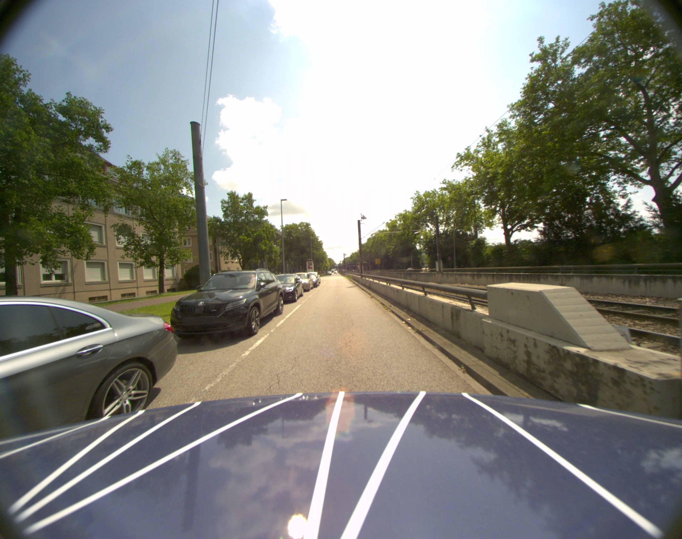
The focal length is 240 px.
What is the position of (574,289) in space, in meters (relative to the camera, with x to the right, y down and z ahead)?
(11.04, 0.83, 11.39)

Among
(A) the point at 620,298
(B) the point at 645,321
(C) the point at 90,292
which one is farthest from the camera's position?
(C) the point at 90,292

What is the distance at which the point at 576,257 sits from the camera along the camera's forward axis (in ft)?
71.5

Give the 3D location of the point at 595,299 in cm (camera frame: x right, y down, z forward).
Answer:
(1094, 119, 1036)

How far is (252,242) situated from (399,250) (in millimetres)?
44119

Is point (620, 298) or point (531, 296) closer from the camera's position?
point (620, 298)

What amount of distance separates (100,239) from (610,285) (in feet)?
123

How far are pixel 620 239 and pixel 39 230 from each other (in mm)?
36995

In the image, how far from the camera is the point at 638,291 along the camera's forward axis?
355 inches

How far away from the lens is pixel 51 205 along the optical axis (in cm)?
1241

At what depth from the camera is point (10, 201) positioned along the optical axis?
10954 millimetres

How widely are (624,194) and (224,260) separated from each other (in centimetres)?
5292

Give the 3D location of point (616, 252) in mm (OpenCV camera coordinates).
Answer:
(21359, -1539, 18636)

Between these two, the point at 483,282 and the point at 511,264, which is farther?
the point at 511,264

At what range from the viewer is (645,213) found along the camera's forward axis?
1603 centimetres

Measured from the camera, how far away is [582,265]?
2110 cm

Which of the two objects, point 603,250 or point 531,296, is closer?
point 531,296

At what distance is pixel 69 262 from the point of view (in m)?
20.5

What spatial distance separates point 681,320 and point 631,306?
2824 millimetres

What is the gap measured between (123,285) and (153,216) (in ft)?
26.2

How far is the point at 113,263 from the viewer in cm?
2453

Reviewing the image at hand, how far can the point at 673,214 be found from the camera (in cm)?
1505

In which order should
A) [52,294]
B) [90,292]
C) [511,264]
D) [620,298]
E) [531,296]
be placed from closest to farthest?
[620,298], [531,296], [52,294], [90,292], [511,264]
